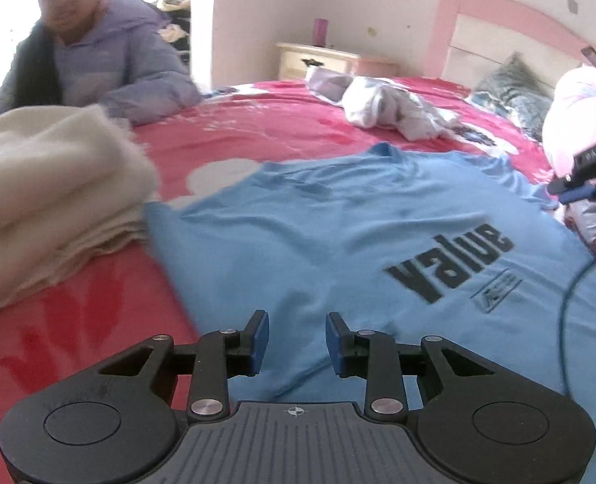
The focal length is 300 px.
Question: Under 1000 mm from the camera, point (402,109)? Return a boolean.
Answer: true

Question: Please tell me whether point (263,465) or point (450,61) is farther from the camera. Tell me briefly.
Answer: Seen from the camera, of point (263,465) and point (450,61) the further one is point (450,61).

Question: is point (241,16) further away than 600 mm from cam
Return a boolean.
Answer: true

